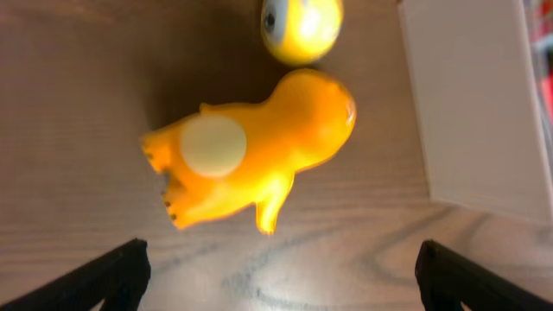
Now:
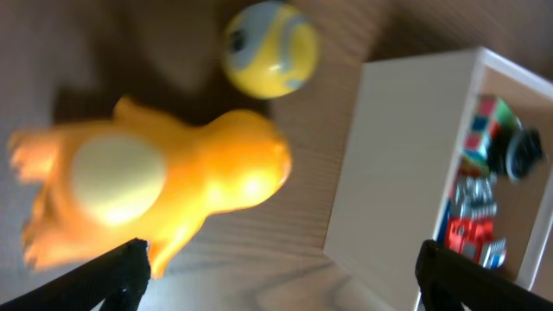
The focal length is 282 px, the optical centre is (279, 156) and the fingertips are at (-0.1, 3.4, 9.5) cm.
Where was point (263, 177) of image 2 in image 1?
[331, 121]
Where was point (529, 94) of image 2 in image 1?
out of view
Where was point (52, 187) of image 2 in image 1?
[173, 168]
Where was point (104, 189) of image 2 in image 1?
[207, 157]
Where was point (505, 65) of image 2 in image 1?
out of view
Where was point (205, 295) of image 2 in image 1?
[322, 265]
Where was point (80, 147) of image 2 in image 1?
[183, 134]
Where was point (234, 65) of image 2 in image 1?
[274, 41]
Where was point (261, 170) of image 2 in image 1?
[327, 116]
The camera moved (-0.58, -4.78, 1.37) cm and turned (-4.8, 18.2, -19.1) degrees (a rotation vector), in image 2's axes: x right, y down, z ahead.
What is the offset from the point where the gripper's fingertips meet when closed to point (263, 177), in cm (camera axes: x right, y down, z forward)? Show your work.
In image 1: (331, 121)
Lens distortion: small
With the camera's turn undone = (331, 121) rotated by (4.8, -18.2, 19.1) degrees = (255, 102)
Shift in y = 102 - 177 = -75 px
Pixels from centre = 102 - 156 = -54 px
Depth = (focal length · move down - pixels from centre · move ahead) / shift = (282 · (-4.78) - (-54) · 1.37) / (-75) = (-1347.96 - (-73.98)) / (-75) = -1273.98 / (-75) = 17.0 cm
Right of the camera = (x - centre x) · depth / focal length = (263 - 279) · 17.0 / 282 = -1.0 cm
Down from the camera = (y - centre y) · depth / focal length = (177 - 156) · 17.0 / 282 = 1.3 cm
Offset = (right, down, depth) - fingertips = (-1.0, 1.3, 17.0) - (-0.1, 3.4, 9.5) = (-0.9, -2.1, 7.5) cm
If I closed now, would that point be between the fingertips? no
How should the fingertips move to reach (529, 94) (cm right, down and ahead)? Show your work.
In image 1: out of view, so can't triangulate
Depth ≈ 23.6 cm
Right of the camera ≈ 21.2 cm
Down from the camera ≈ -5.3 cm
Offset = (right, down, depth) - fingertips = (21.2, -5.3, 23.6) - (-0.1, 3.4, 9.5) = (21.3, -8.7, 14.1) cm
If I closed now, would that point be between the fingertips? no
